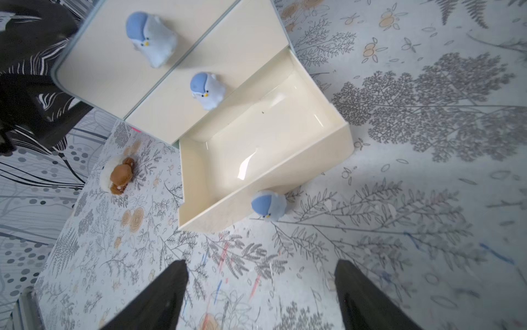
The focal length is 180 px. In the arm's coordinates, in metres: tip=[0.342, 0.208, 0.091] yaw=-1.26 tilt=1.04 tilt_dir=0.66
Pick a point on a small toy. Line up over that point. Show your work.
Small toy: pixel (154, 39)
Spot straight below the gripper: (308, 270)
Error right in the picture ≈ -0.048 m
Error up in the picture ≈ 0.130 m
Picture right, in the arm's axes = (cos(yaw), sin(yaw)) = (cos(-1.26), sin(-1.26)) = (0.306, -0.952)
Picture up, in the arm's axes = (-sin(yaw), cos(yaw)) = (0.952, 0.306)
Move = error right · picture right + error up · picture up = -0.048 · (0.306, -0.952) + 0.130 · (0.952, 0.306) = (0.109, 0.085) m
Goal = tip + move = (0.342, 0.208) + (0.109, 0.085) = (0.451, 0.293) m
Distance to move = √(0.109² + 0.085²) = 0.138 m
Lined up to begin with (within 0.02 m)? 0.138 ≥ 0.02, so no
